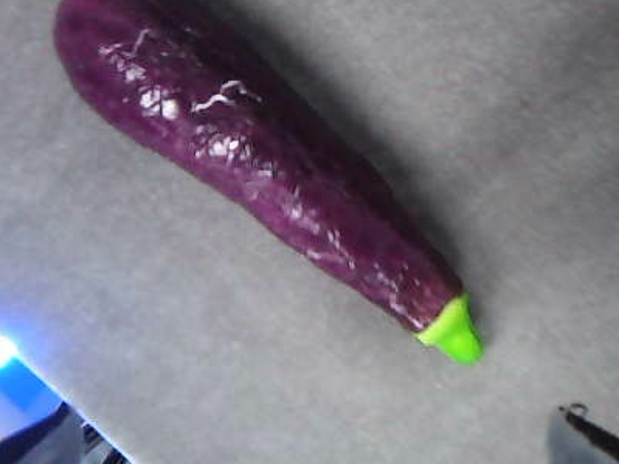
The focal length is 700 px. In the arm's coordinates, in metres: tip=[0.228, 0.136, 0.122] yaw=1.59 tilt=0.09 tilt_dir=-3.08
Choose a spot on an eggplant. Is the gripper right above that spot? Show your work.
Eggplant: pixel (151, 59)
Going straight down, the gripper lands at: (320, 270)
Error right in the image ≈ -0.047 m
Error up in the image ≈ 0.068 m
Image right, in the arm's axes = (cos(yaw), sin(yaw)) = (cos(1.59), sin(1.59)) = (-0.019, 1.000)
Image up, in the arm's axes = (-sin(yaw), cos(yaw)) = (-1.000, -0.019)
Move = error right × image right + error up × image up = -0.047 × (-0.019, 1.000) + 0.068 × (-1.000, -0.019) = (-0.067, -0.048) m
Goal = tip + move = (0.228, 0.136) + (-0.067, -0.048) = (0.161, 0.088) m
Distance to move = √((-0.067)² + (-0.048)²) = 0.082 m
Lined up (within 0.02 m)? 0.082 ≥ 0.02, so no
